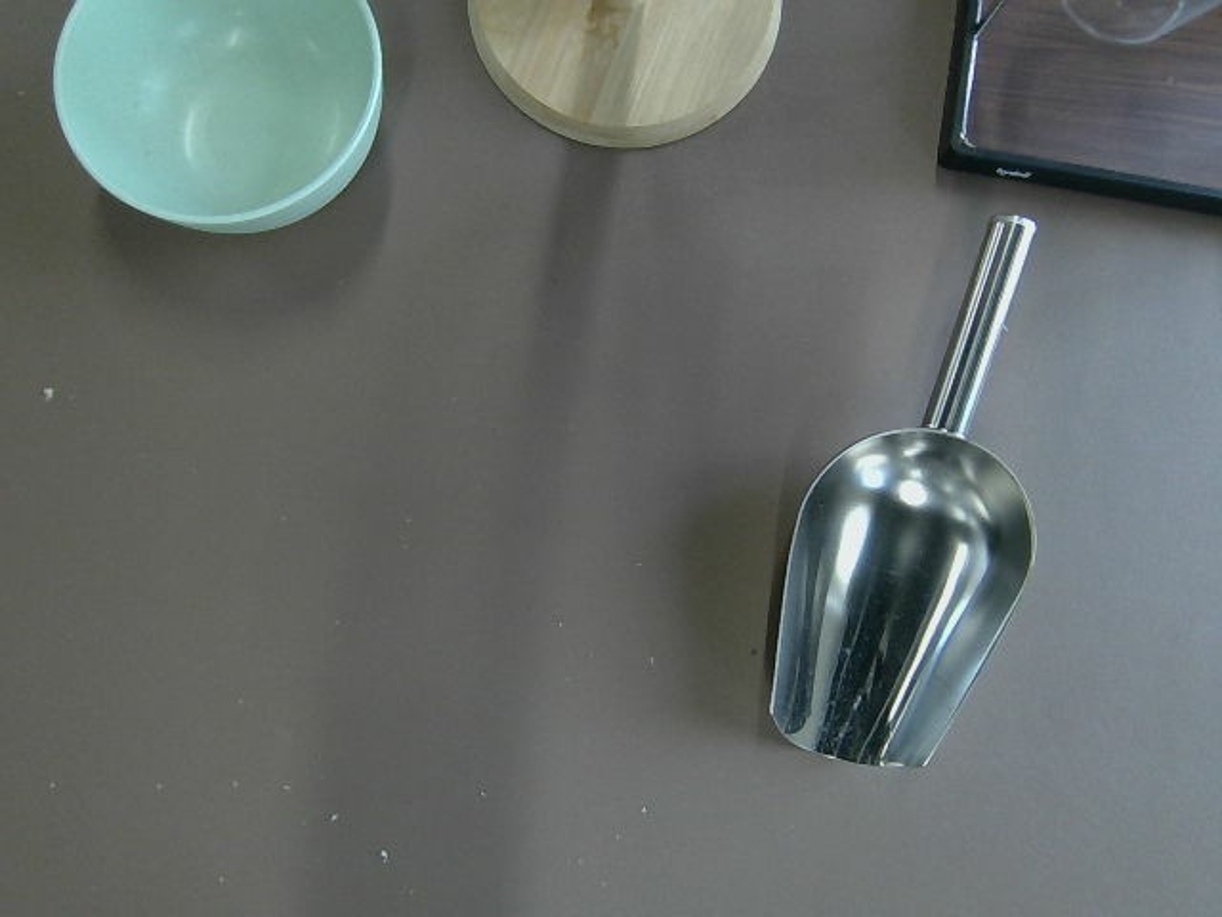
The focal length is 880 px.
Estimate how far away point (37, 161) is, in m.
0.415
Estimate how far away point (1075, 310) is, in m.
0.415
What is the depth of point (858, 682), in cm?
37.6
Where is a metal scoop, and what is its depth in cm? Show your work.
Position in the image: (913, 535)
Edges: (843, 453), (1034, 533)
Apparent span = √((1034 - 843)² + (533 - 453)²) = 207 px
True span ≈ 8.3 cm
Distance from the camera = focal length · true span / apparent span = 880 · 8.3 / 207 = 35.3 cm
